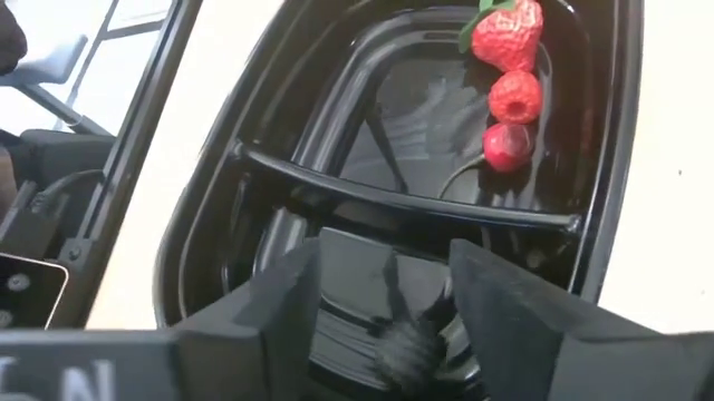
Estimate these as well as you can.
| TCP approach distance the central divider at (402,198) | 29 mm |
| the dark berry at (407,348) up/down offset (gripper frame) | Down 47 mm |
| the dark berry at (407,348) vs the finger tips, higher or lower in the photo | Lower |
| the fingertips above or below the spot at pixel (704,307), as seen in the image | Above |
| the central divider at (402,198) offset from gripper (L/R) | Right 6 mm |
